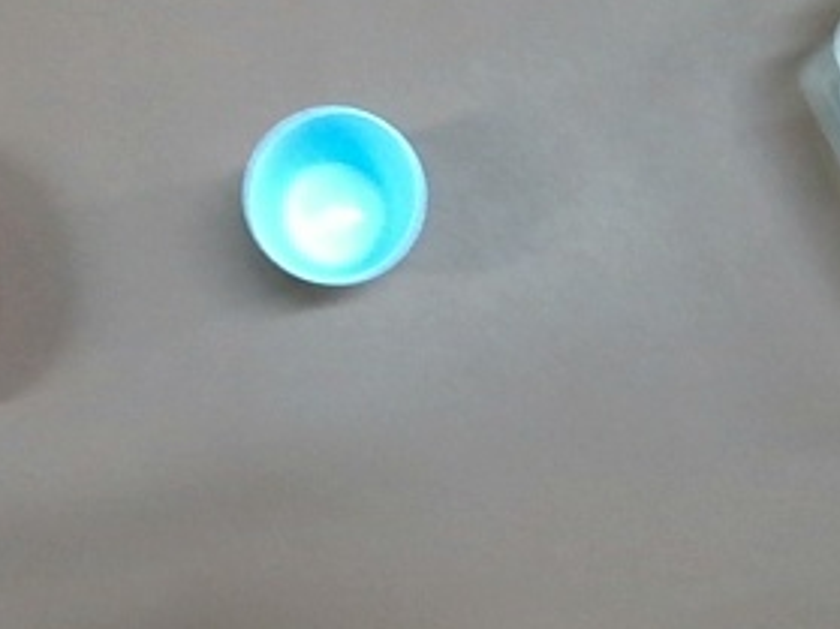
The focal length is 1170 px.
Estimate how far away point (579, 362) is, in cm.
58.8
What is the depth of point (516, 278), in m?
0.586
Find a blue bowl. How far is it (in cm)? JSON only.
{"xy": [335, 185], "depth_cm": 57.0}
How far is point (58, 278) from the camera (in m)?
0.587
